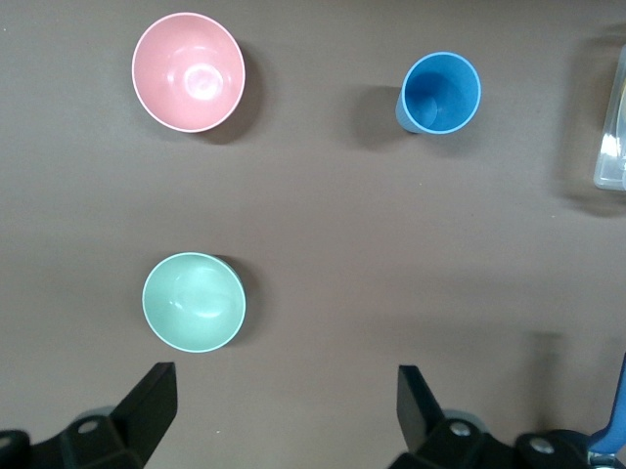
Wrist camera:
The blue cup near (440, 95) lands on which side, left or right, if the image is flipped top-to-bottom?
right
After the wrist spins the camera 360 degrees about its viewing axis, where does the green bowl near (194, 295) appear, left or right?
left
